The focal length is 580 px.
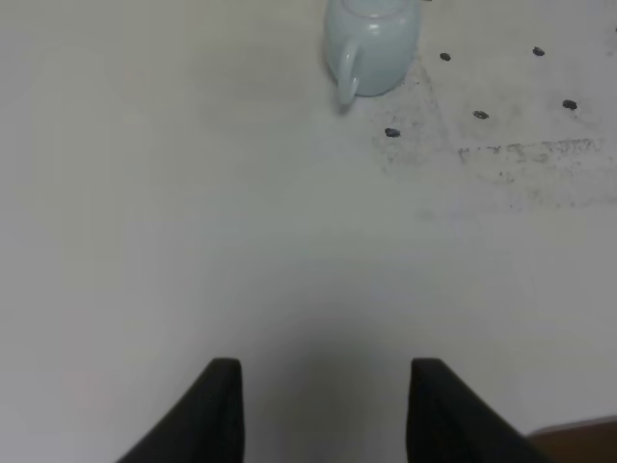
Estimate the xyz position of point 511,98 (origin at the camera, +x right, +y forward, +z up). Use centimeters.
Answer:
(15.4, 45.6, 10.6)

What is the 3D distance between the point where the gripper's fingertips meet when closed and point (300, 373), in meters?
0.22

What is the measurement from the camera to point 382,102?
454 millimetres

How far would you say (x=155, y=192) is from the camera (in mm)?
409

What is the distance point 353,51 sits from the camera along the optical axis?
398 millimetres

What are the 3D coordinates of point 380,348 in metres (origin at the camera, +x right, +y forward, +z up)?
(0.040, 0.350, -0.067)

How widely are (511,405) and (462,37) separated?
1.009ft

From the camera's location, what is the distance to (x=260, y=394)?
33.5 cm

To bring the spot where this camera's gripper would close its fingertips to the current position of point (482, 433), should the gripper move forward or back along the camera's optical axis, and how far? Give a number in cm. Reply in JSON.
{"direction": "back", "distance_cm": 3.4}

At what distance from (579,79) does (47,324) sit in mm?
426

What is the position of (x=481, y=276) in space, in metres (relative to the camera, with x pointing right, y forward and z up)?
(0.108, 0.375, -0.026)

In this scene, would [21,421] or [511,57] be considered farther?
[511,57]

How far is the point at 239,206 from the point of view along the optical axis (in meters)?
0.40

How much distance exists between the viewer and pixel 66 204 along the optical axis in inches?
15.90

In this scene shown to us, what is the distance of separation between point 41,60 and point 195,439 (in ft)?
1.56

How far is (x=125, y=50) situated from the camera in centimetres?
48.6

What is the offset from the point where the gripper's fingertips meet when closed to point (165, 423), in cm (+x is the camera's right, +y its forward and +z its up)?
(-2.6, -3.3, 0.1)

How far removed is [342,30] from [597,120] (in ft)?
0.67

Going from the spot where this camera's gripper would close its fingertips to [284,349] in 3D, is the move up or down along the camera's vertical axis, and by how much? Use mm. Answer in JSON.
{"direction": "down", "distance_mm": 38}

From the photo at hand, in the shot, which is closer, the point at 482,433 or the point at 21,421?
the point at 482,433

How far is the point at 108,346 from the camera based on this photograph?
35.0cm

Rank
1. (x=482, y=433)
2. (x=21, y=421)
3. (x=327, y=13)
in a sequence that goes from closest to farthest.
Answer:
(x=482, y=433) < (x=21, y=421) < (x=327, y=13)

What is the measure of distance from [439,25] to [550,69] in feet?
0.33

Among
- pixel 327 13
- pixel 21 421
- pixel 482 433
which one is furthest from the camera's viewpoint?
pixel 327 13

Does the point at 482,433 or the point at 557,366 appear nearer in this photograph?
the point at 482,433

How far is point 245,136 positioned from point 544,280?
0.23 m

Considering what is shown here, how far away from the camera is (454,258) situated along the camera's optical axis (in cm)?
38.1
